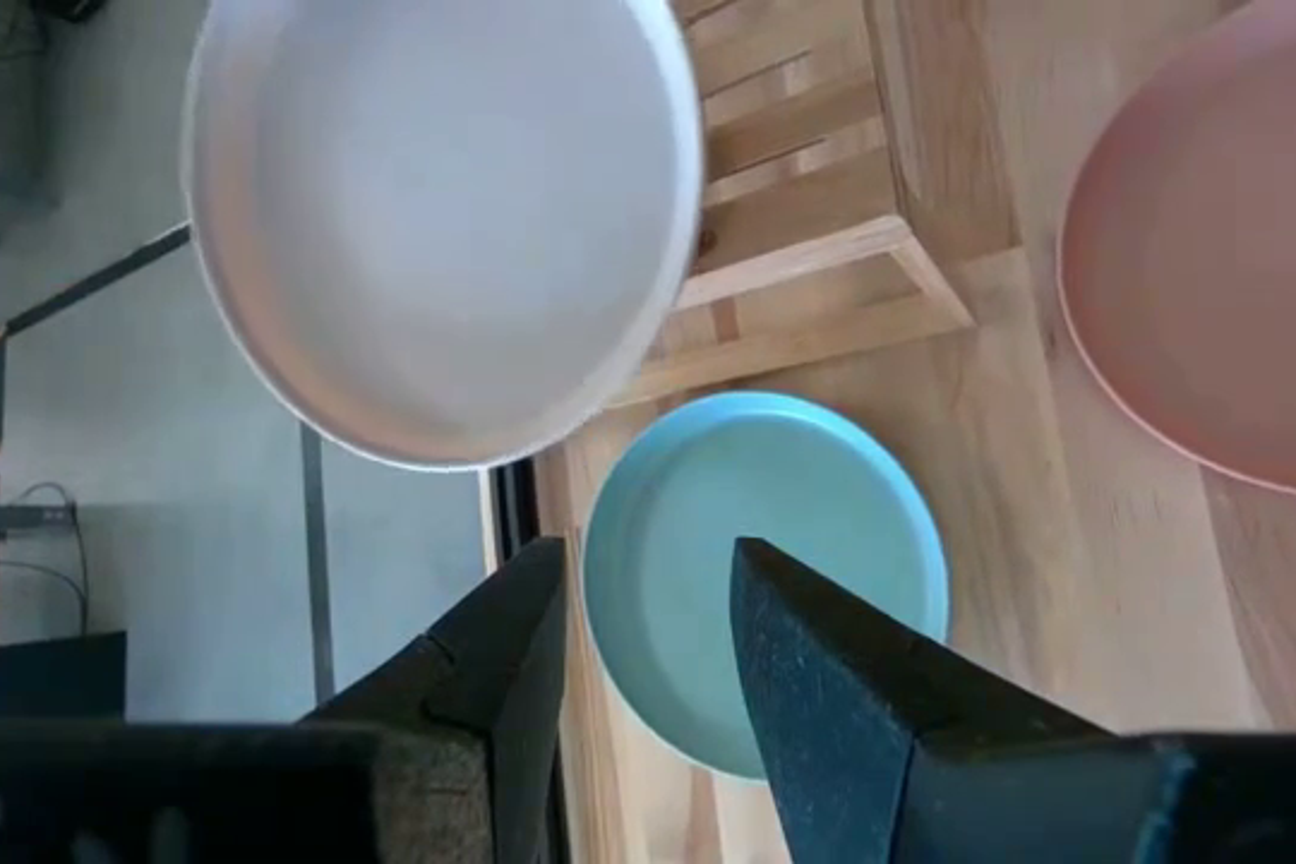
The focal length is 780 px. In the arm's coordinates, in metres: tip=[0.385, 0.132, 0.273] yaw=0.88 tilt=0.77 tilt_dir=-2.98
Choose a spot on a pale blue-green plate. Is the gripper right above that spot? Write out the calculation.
Pale blue-green plate: pixel (685, 572)
Where the gripper would land: (1001, 550)
Offset right in the picture ≈ -0.152 m
Offset up in the picture ≈ -0.012 m
Picture right, in the arm's axes = (cos(yaw), sin(yaw)) = (cos(0.88), sin(0.88)) = (0.637, 0.771)
Picture up, in the arm's axes = (-sin(yaw), cos(yaw)) = (-0.771, 0.637)
Move = offset right × picture right + offset up × picture up = -0.152 × (0.637, 0.771) + (-0.012) × (-0.771, 0.637) = (-0.088, -0.125) m
Target = tip + move = (0.385, 0.132) + (-0.088, -0.125) = (0.297, 0.007) m
Distance to move = √((-0.088)² + (-0.125)²) = 0.153 m
Lined up (within 0.02 m)? 0.153 ≥ 0.02, so no
